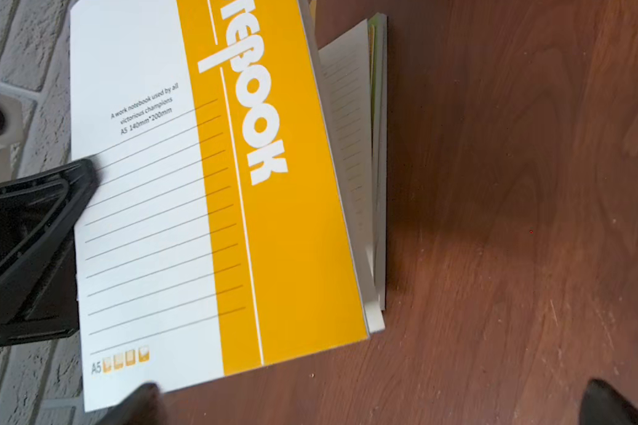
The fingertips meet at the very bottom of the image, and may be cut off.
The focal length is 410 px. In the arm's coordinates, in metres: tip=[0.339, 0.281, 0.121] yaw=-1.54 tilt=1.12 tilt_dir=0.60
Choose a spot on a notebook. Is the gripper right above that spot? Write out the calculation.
Notebook: pixel (229, 127)
Where the gripper would land: (586, 388)
Gap right in the picture ≈ -0.091 m
Gap up in the picture ≈ 0.099 m
Picture right, in the arm's axes = (cos(yaw), sin(yaw)) = (cos(-1.54), sin(-1.54)) = (0.031, -1.000)
Picture up, in the arm's axes = (-sin(yaw), cos(yaw)) = (1.000, 0.031)
Move = gap right × picture right + gap up × picture up = -0.091 × (0.031, -1.000) + 0.099 × (1.000, 0.031) = (0.096, 0.094) m
Target = tip + move = (0.339, 0.281) + (0.096, 0.094) = (0.435, 0.375) m
Length of the move = √(0.096² + 0.094²) = 0.134 m
Lined up (within 0.02 m)? 0.134 ≥ 0.02, so no
